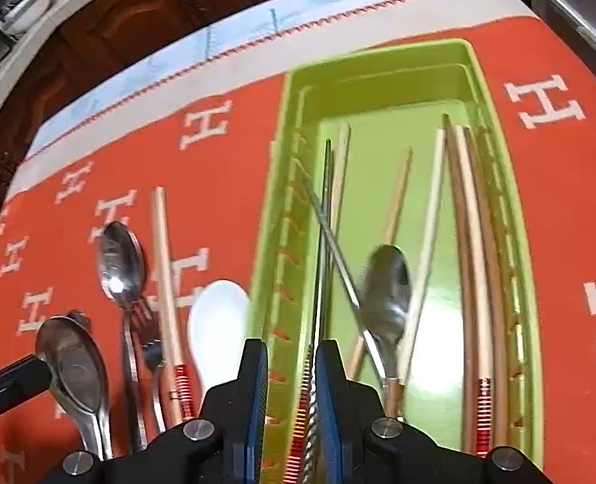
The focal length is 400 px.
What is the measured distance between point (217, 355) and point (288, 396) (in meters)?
0.049

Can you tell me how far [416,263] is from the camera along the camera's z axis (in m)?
0.196

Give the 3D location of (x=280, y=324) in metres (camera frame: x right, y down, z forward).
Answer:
(-0.008, 0.039, 0.182)

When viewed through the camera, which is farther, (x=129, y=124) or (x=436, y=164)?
(x=129, y=124)

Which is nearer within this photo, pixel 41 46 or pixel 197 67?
pixel 197 67

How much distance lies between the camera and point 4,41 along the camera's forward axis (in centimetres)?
65.5

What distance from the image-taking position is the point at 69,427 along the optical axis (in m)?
0.227

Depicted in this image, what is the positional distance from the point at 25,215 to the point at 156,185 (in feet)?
0.751

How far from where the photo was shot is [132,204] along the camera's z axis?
0.310 metres

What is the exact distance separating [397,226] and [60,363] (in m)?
0.194

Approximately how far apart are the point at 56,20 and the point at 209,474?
3.332 ft

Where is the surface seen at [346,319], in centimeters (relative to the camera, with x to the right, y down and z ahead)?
(2.5, 3.9, 19.5)

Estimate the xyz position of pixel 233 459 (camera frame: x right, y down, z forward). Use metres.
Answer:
(-0.013, 0.044, 0.071)

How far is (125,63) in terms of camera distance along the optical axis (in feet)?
2.784

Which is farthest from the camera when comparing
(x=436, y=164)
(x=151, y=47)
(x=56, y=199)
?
(x=151, y=47)

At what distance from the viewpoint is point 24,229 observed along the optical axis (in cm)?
38.0

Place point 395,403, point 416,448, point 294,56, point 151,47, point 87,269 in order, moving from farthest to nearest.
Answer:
point 151,47, point 294,56, point 87,269, point 395,403, point 416,448

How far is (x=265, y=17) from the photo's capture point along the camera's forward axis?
1.334 ft

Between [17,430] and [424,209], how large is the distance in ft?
1.167

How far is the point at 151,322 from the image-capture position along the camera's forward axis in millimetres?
242

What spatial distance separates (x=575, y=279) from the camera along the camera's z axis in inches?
6.32

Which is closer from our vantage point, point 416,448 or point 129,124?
point 416,448

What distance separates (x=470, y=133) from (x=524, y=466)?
200mm
